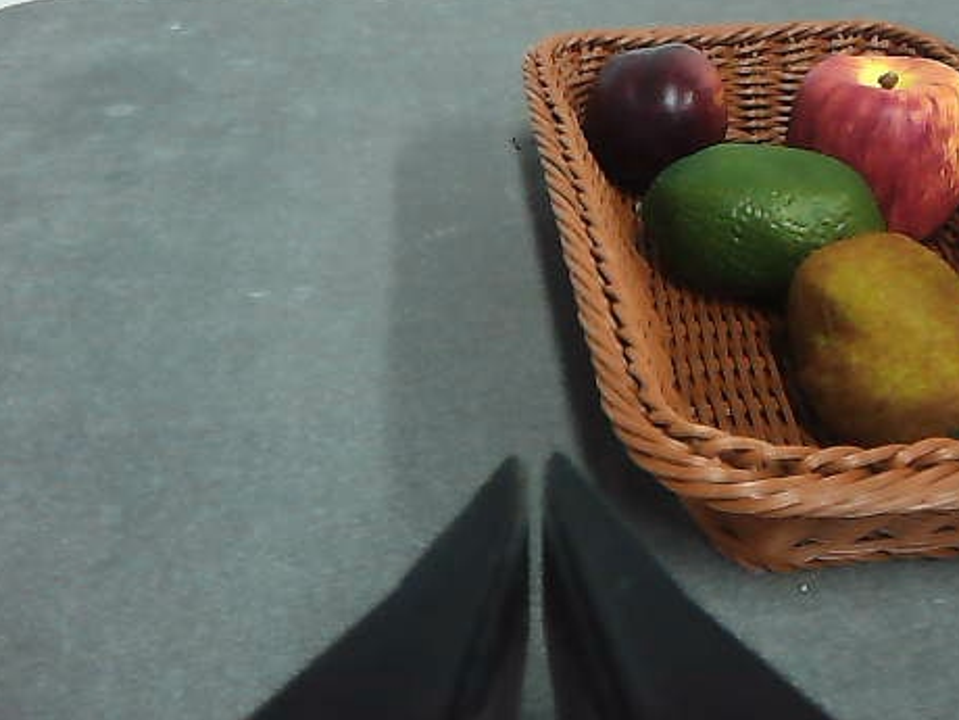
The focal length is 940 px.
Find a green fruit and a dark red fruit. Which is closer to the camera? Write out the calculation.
Green fruit: pixel (736, 213), depth ≈ 31.7 cm
Dark red fruit: pixel (657, 97), depth ≈ 38.1 cm
Comparison: 31.7 < 38.1
Answer: green fruit
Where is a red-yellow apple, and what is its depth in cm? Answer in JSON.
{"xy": [899, 117], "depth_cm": 34.1}
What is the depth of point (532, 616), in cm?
24.0
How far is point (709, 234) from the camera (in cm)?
32.2
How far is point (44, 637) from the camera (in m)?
0.238
